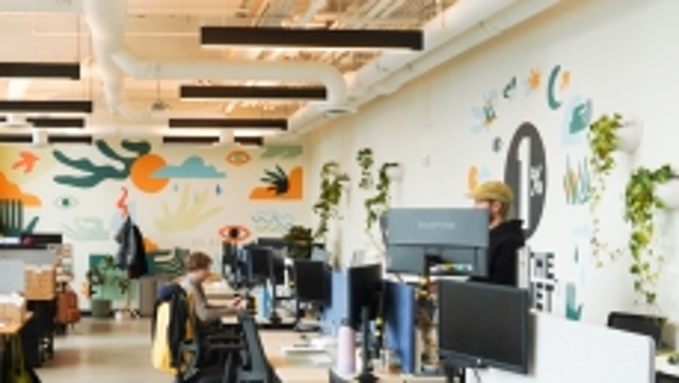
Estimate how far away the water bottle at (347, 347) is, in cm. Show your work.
Opposite edges: (348, 324), (344, 376)
Physical size ≈ 28.4 cm
Size in pixels = √((348 − 344)² + (376 − 324)²) = 52 px
Focal length ≈ 1050 px
Distance from the camera = focal length × physical size ÷ size in pixels = 1050 × 28.4 ÷ 52 = 573.5 cm
